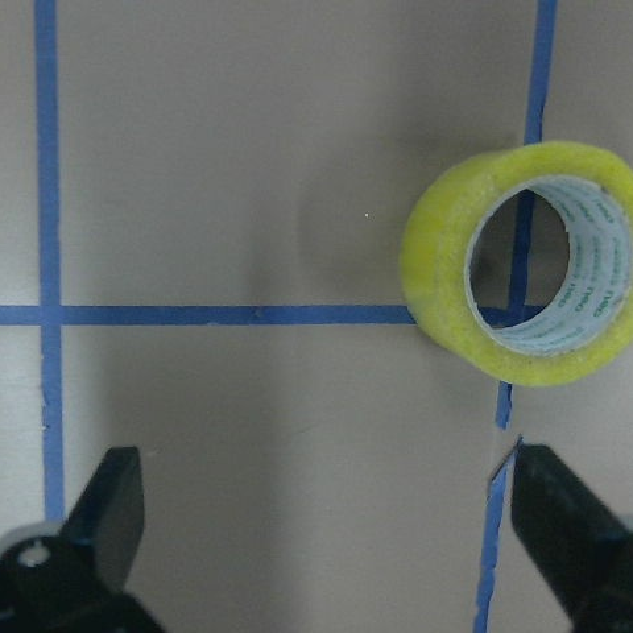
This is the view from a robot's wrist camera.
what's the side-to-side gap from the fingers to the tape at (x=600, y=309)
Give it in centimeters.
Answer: I'd say 14.0 centimeters right.
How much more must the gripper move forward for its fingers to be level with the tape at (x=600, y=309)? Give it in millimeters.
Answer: Looks like 149 millimeters.
